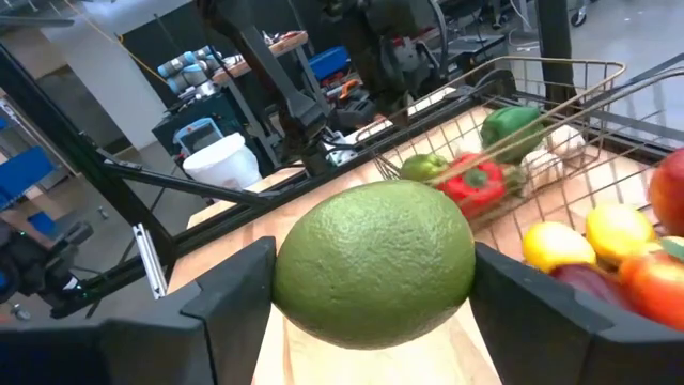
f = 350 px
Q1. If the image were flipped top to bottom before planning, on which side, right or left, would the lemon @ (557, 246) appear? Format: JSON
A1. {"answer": "right"}

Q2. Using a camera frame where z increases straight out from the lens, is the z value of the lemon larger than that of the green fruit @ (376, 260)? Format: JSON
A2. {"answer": "yes"}

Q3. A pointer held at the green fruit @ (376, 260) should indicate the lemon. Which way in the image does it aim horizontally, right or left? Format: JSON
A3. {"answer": "right"}

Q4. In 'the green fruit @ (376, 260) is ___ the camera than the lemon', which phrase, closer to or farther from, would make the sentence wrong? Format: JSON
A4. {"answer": "farther from"}

